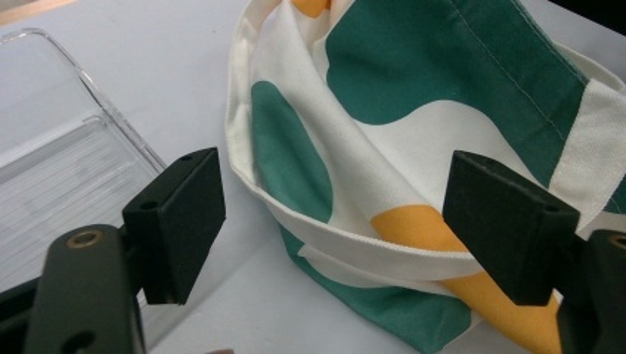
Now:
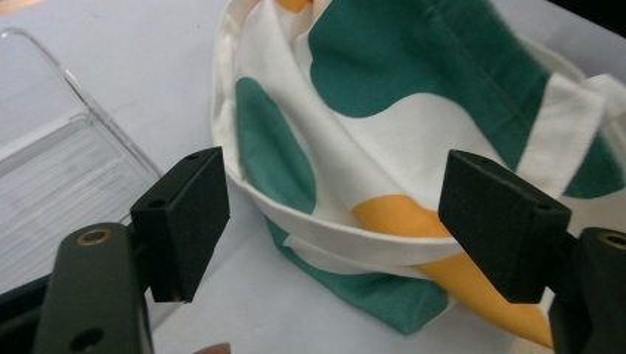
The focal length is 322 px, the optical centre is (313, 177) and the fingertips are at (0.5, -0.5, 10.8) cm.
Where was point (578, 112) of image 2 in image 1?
[620, 120]
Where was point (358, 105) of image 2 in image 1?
[377, 111]
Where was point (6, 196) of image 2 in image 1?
[18, 197]
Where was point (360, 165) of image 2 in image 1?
[380, 173]
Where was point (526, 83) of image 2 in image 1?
[559, 89]
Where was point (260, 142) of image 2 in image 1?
[276, 147]
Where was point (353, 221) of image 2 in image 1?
[372, 232]
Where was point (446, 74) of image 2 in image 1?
[470, 80]
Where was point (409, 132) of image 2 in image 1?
[431, 140]
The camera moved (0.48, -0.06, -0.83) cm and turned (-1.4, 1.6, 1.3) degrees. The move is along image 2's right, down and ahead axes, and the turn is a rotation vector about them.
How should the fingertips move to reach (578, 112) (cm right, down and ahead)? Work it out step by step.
Same point in image 1: (620, 120)
Lens distortion: small
With the camera's turn undone = (620, 120) rotated by (1.4, -1.6, -1.3) degrees = (603, 107)
Shift in x = 603 - 578 = 25 px
Pixels from centre = 603 - 313 = 290 px
Depth = (focal length * move right - pixels from centre * move ahead) / shift = (322 * 0.48 - 290 * (-0.83)) / 25 = (154.56 - (-240.7)) / 25 = 395.26 / 25 = 15.8 cm
Right of the camera ≈ 13.2 cm
Down from the camera ≈ -3.2 cm
From the fingertips = (right, down, depth) - fingertips = (13.2, -3.2, 15.8) - (0.5, -0.5, 10.8) = (12.7, -2.7, 5.0) cm
If I closed now, would that point be between the fingertips? no
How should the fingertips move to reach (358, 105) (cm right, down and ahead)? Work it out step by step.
Same point in image 1: (377, 111)
Lens distortion: small
With the camera's turn undone = (377, 111) rotated by (1.4, -1.6, -1.3) degrees = (366, 102)
Shift in x = 366 - 358 = 8 px, too small to triangulate
Estimated depth ≈ 24.2 cm
Right of the camera = (x - centre x) * depth / focal length = (358 - 313) * 24.2 / 322 = 3.4 cm
Down from the camera = (y - centre y) * depth / focal length = (105 - 177) * 24.2 / 322 = -5.4 cm
From the fingertips = (right, down, depth) - fingertips = (3.4, -5.4, 24.2) - (0.5, -0.5, 10.8) = (2.9, -4.9, 13.4) cm
If I closed now, would that point be between the fingertips? no
